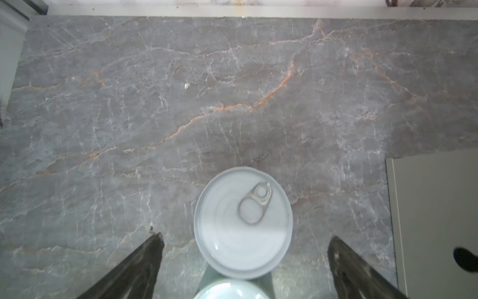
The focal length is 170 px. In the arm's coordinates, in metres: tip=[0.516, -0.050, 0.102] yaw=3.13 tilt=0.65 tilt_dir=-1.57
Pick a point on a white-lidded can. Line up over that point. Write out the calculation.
White-lidded can: at (243, 222)
Where the gripper would land: (243, 227)
Error right in the picture: about 0.000 m
Error up in the picture: about 0.004 m
Picture right, in the arm's axes = (cos(yaw), sin(yaw)) = (cos(3.13), sin(3.13)) = (-1.000, 0.012)
Picture up, in the arm's axes = (-sin(yaw), cos(yaw)) = (-0.012, -1.000)
Move = error right * picture right + error up * picture up = 0.000 * (-1.000, 0.012) + 0.004 * (-0.012, -1.000) = (0.000, -0.004) m
New position = tip + move = (0.516, -0.050) + (0.000, -0.004) = (0.516, -0.054) m
Distance to move = sqrt(0.000^2 + (-0.004)^2) = 0.004 m
Already lined up (within 0.02 m)? 0.004 < 0.02, so yes
